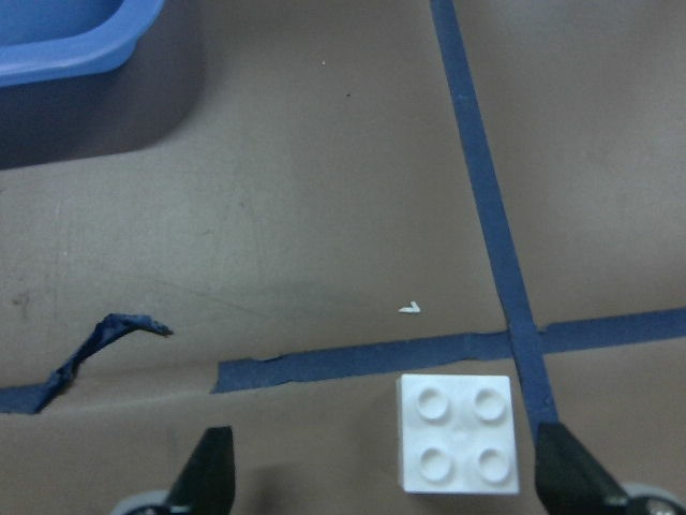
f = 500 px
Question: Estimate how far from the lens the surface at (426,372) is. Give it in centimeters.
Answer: 16.6 cm

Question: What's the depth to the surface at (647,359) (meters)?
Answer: 0.167 m

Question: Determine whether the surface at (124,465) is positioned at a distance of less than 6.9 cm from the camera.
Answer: no

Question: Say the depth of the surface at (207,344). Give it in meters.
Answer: 0.169 m

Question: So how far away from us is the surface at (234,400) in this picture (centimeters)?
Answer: 16.3 cm

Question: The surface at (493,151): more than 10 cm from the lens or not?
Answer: yes

